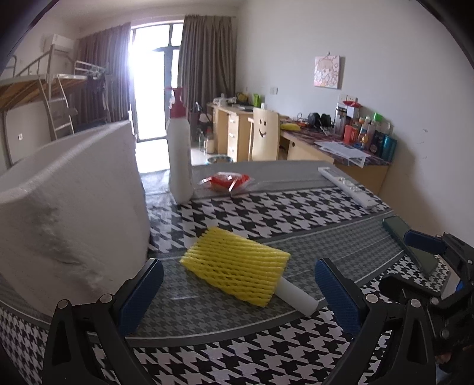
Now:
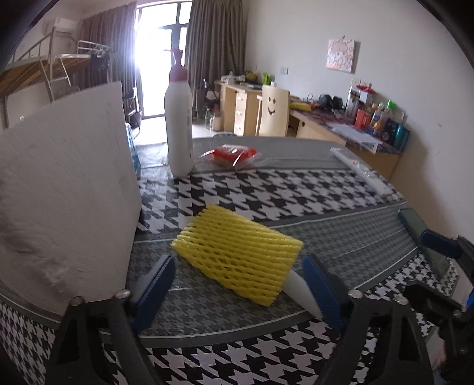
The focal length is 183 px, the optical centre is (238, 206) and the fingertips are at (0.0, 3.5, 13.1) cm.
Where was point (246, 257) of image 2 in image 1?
[244, 268]
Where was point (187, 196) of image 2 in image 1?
[190, 220]
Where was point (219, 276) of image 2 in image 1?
[222, 285]
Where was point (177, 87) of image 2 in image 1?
[178, 123]
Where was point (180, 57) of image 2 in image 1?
[179, 94]
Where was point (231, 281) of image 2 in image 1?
[232, 288]
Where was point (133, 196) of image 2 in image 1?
[144, 220]
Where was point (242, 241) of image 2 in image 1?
[239, 255]
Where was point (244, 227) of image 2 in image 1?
[241, 244]
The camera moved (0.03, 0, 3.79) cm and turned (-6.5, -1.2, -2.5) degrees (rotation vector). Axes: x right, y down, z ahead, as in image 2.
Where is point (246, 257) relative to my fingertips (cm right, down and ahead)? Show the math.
In image 1: (244, 268)
Lens distortion: too large to triangulate
Depth by eye ≈ 15.6 cm
Right of the camera ≈ 0.7 cm
Down from the camera ≈ 4.5 cm
From the fingertips = (right, down, depth) − fingertips = (0.7, 4.5, 15.6) − (0.0, 3.5, 13.1) = (0.7, 1.0, 2.5) cm
Between the fingers? no
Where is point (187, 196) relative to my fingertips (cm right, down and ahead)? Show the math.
In image 1: (190, 220)
Lens distortion: small
Corrected for the turn = (190, 220) rotated by (6.5, 1.2, 2.5) degrees = (194, 197)
Shift in x = 194 − 187 = 7 px, too small to triangulate
Depth by eye ≈ 24.4 cm
Right of the camera ≈ -7.1 cm
Down from the camera ≈ -1.4 cm
From the fingertips = (right, down, depth) − fingertips = (-7.1, -1.4, 24.4) − (0.0, 3.5, 13.1) = (-7.1, -4.9, 11.3) cm
Between the fingers? no
